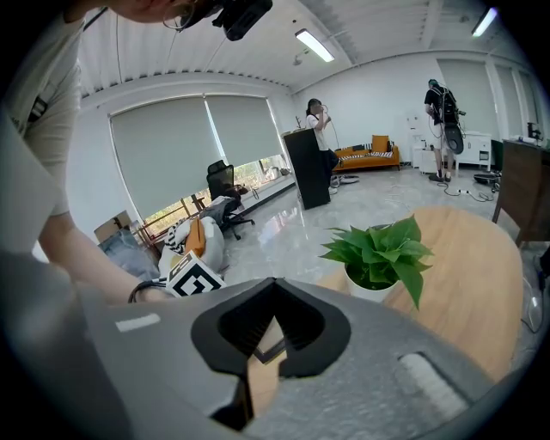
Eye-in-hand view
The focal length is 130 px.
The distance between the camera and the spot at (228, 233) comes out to 1.97 m.
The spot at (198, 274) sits 0.17 m from the camera.
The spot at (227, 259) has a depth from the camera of 1.36 m.
